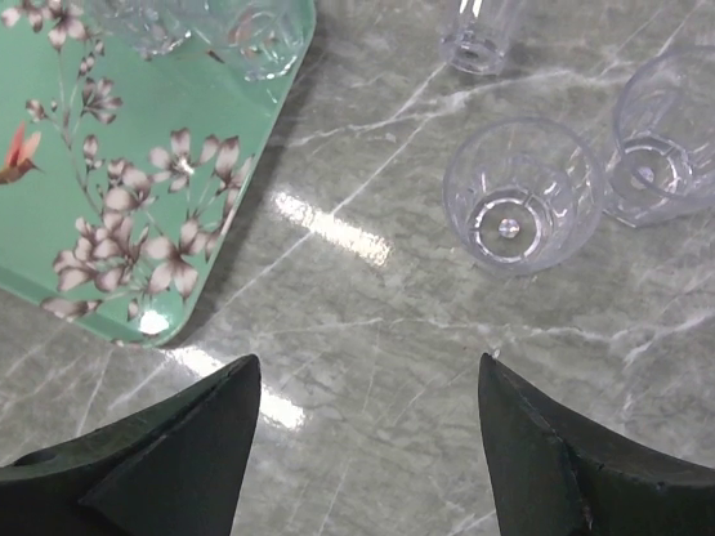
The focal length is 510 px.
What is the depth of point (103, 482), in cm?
6.8
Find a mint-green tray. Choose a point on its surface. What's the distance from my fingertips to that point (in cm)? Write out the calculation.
Where the fingertips would meet: pixel (366, 369), depth: about 14.9 cm
Mint-green tray: pixel (101, 228), depth: about 40.0 cm
Ahead = object depth - fingertip depth = 40.0 - 14.9 = 25.1 cm
Right of the fingertips: about -22.0 cm
Down from the fingertips: about -8.0 cm
Distance = sqrt(ahead^2 + right^2 + down^2) = sqrt(25.1^2 + (-22.0)^2 + (-8.0)^2) = 34.3 cm
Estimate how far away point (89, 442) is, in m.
0.084
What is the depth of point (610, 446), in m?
0.082
